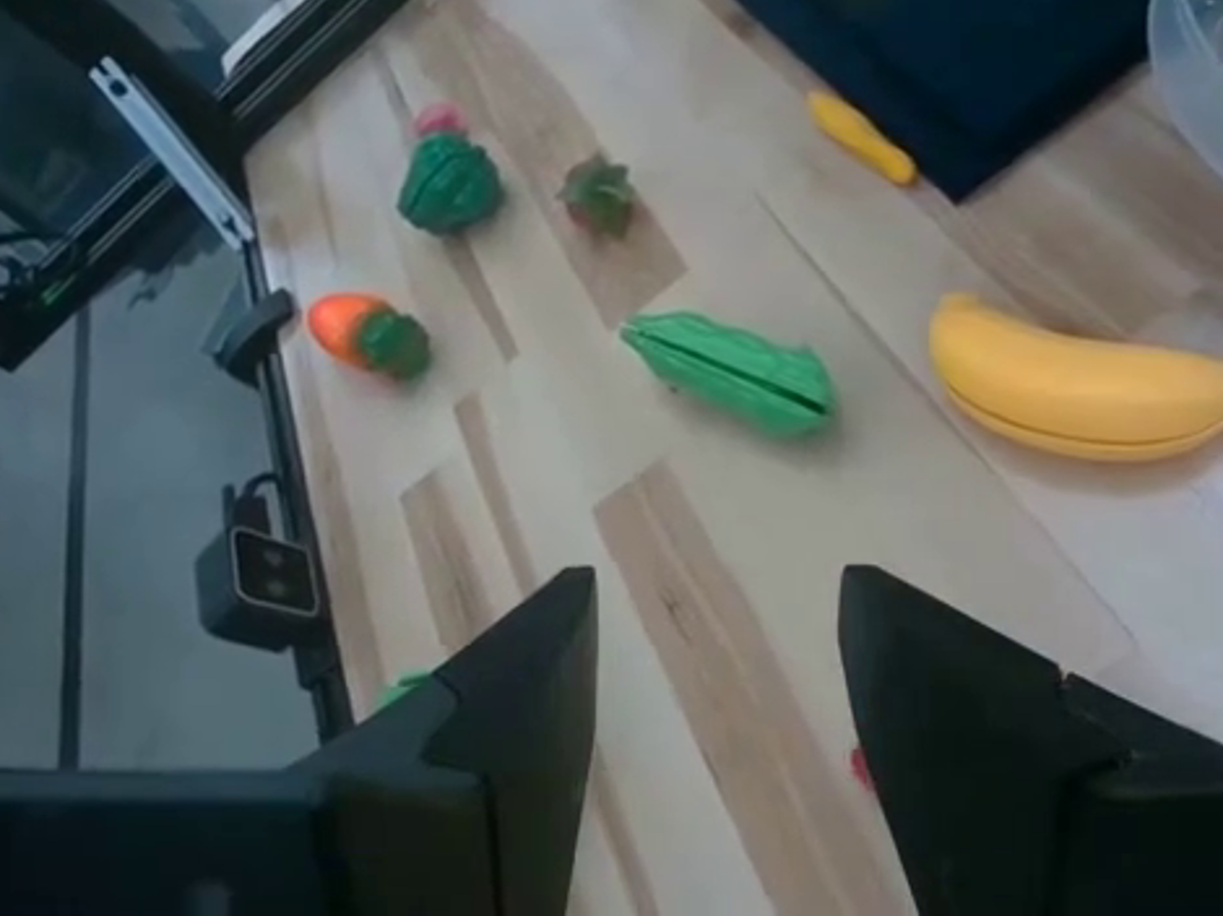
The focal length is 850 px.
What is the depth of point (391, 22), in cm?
63.0
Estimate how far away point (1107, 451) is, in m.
0.249
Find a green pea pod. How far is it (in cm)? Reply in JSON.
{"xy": [755, 378], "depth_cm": 30.7}
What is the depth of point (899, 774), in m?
0.087
